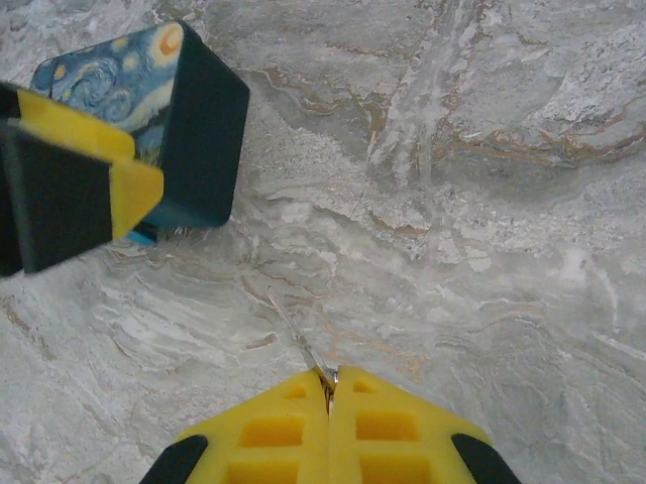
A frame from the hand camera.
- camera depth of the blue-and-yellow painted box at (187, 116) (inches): 10
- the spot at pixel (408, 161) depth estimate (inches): 10
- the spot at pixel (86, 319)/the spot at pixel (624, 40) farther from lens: spot at pixel (86, 319)
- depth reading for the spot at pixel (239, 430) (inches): 3
